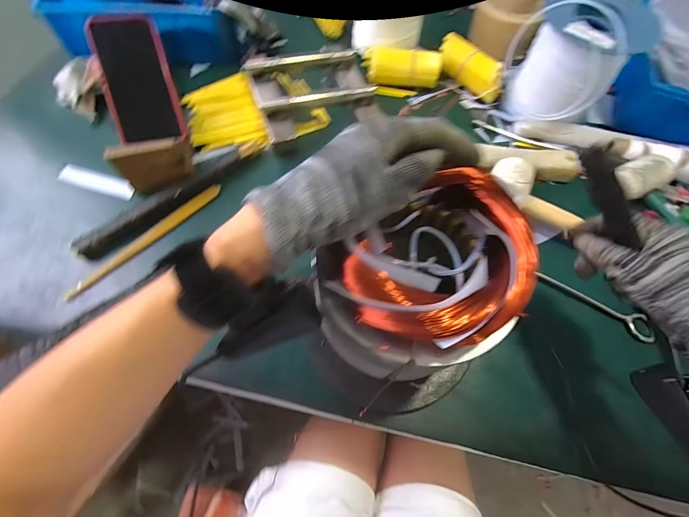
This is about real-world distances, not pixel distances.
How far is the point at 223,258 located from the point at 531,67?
1.829 feet

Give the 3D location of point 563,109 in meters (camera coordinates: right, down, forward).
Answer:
(0.323, -0.220, 0.459)

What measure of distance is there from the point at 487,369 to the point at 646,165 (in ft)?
1.11

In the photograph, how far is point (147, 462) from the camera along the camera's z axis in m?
0.84

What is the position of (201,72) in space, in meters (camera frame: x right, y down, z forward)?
(-0.257, -0.333, 0.556)

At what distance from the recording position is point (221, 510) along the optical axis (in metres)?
0.46

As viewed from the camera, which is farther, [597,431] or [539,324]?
[539,324]

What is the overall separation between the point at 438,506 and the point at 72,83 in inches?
31.76

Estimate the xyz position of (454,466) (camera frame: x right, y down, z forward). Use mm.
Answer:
(171, 321, 481)

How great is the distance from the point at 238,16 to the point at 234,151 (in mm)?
235

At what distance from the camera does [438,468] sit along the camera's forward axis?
487mm

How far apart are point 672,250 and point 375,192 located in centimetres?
25.2

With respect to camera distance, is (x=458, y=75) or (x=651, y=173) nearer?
(x=651, y=173)

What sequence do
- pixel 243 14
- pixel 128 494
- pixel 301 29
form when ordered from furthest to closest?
1. pixel 128 494
2. pixel 301 29
3. pixel 243 14

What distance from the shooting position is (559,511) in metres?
0.85

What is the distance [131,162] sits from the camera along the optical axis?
0.38 m

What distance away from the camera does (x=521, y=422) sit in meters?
0.33

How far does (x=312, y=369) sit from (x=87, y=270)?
11.87 inches

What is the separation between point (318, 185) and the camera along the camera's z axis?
16.9 cm

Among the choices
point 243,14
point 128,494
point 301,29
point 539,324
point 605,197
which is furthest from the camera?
point 128,494

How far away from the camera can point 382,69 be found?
0.53 m

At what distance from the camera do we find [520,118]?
0.51 metres

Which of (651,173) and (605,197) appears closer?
(605,197)
